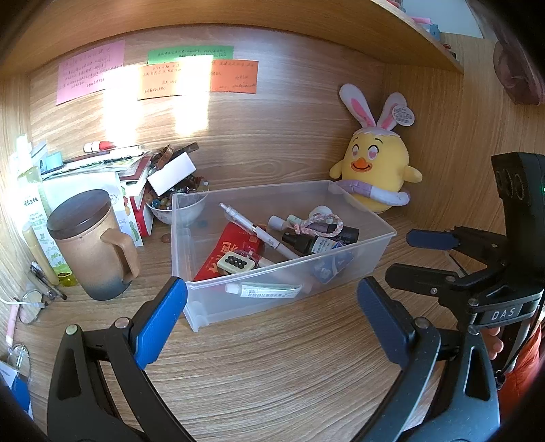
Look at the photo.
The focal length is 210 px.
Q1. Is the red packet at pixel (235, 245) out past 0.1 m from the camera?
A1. Yes.

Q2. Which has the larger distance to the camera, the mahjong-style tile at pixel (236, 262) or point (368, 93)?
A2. point (368, 93)

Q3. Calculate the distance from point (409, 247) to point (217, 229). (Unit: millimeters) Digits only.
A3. 338

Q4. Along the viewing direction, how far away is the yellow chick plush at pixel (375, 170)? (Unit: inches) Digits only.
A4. 14

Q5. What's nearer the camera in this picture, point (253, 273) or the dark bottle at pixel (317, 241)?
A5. point (253, 273)

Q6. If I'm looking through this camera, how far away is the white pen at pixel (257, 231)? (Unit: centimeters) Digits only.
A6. 26

